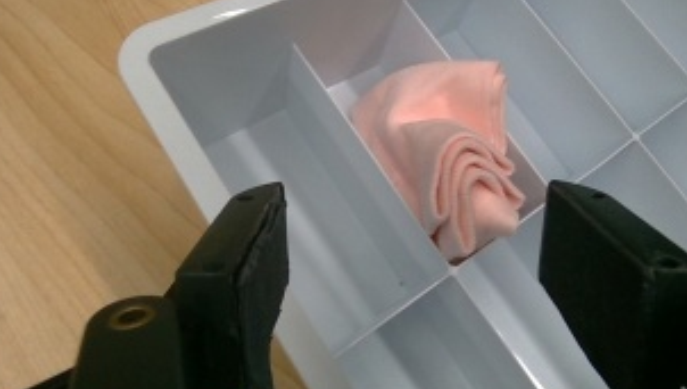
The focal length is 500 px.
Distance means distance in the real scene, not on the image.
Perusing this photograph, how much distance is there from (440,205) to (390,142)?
4.6cm

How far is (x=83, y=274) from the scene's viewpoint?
0.208m

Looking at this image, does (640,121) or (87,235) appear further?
(640,121)

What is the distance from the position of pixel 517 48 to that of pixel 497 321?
141 mm

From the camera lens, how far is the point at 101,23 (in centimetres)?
24.8

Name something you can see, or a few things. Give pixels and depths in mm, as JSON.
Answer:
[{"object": "pink cloth", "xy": [451, 162], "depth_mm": 174}]

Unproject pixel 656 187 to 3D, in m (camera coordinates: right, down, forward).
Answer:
(0.148, -0.003, 0.224)

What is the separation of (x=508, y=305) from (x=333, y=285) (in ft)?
0.278

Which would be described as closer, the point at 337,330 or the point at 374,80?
the point at 337,330

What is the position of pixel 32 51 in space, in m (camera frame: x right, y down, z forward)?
(-0.144, -0.067, 0.236)

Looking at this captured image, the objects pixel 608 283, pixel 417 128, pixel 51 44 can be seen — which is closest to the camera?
pixel 608 283

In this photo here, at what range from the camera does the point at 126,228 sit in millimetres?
217

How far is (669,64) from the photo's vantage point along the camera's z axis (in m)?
0.248

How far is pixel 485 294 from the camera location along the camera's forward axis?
0.232 meters

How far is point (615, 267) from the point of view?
73 mm

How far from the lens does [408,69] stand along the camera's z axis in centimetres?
21.8

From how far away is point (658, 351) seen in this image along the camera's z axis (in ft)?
0.223

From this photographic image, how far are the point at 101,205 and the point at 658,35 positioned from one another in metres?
0.324
